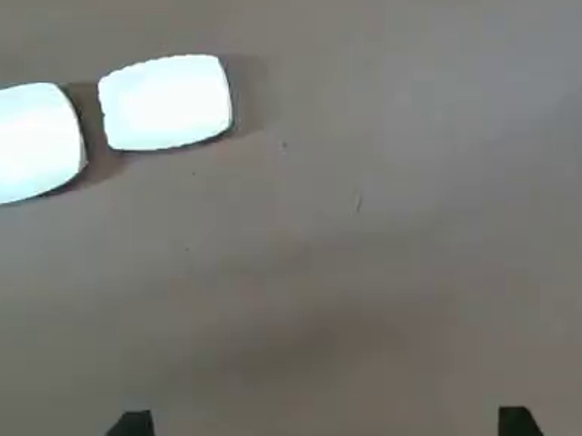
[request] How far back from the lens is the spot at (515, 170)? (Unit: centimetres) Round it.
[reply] About 57 cm.
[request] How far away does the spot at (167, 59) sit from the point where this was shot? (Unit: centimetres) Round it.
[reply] About 60 cm.
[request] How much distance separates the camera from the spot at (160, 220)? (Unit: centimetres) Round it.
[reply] About 65 cm.
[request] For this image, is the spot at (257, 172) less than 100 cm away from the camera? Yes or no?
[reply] Yes.
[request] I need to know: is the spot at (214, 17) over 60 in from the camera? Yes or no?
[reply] No.
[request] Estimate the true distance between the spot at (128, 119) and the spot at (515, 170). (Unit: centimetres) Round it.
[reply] About 39 cm.
